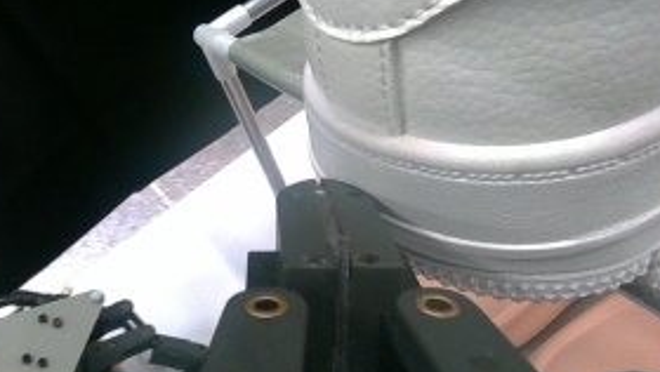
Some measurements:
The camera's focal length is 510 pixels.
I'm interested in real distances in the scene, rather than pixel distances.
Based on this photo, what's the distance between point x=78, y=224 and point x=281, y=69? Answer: ~1170 millimeters.
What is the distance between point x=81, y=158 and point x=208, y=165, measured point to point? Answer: ~307 millimeters.
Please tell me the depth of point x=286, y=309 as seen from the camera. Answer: ~71 millimeters.
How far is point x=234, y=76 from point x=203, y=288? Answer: ~191 millimeters.
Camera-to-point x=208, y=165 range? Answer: ~1289 millimeters.
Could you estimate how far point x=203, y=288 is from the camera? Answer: ~387 millimeters.
